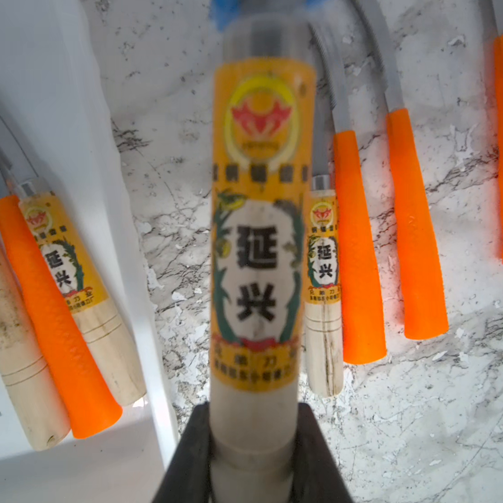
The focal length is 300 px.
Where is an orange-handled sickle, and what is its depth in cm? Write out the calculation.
Position in the image: (93, 408)
Endpoints: (10, 195), (101, 430)
Size in pixels = sqrt((101 - 10)^2 + (430 - 195)^2) = 252 px
Actual size: about 14.3 cm
Depth = focal length * actual size / size in pixels = 300 * 14.3 / 252 = 17.0 cm
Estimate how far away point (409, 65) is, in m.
0.200
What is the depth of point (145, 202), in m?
0.194
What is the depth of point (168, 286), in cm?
20.4
